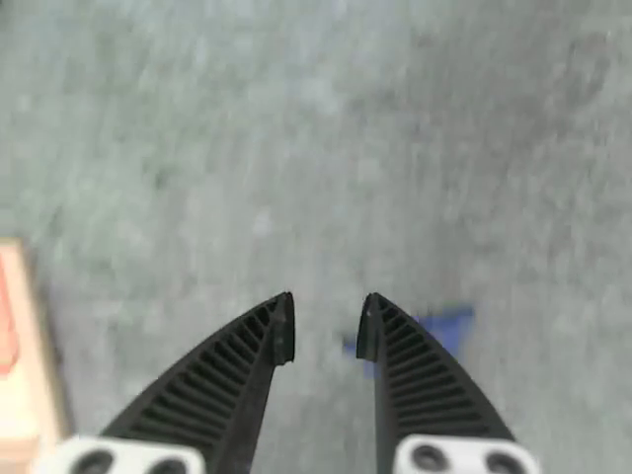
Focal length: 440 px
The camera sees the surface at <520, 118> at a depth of 206 millimeters.
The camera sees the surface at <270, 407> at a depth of 234 millimeters.
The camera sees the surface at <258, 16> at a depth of 192 millimeters.
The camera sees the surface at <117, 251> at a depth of 211 millimeters.
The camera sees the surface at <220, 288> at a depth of 217 millimeters.
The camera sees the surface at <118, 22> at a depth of 190 millimeters.
